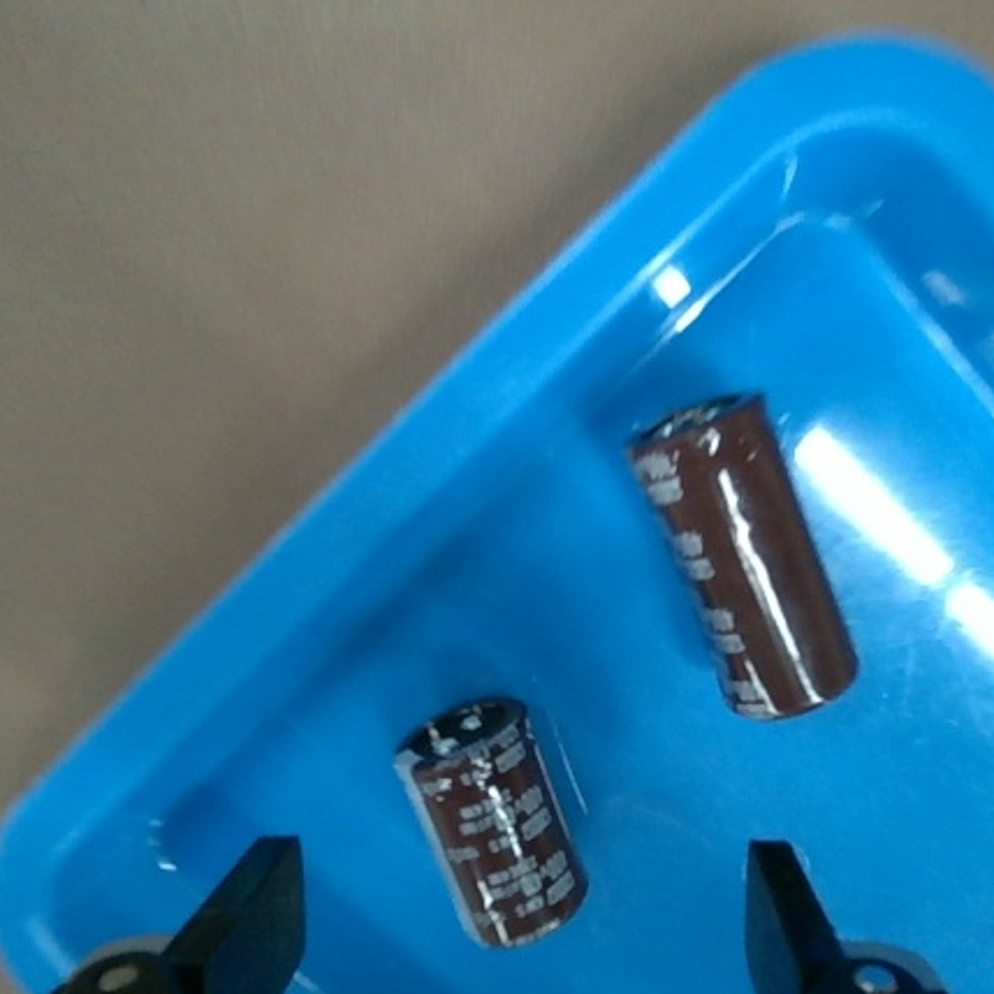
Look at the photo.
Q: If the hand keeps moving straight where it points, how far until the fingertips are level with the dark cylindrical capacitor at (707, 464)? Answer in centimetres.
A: approximately 0.8 cm
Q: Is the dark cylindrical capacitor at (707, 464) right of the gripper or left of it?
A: right
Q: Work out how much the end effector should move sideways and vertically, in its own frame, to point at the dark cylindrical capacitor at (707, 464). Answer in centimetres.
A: 3.4 cm right and 8.0 cm up
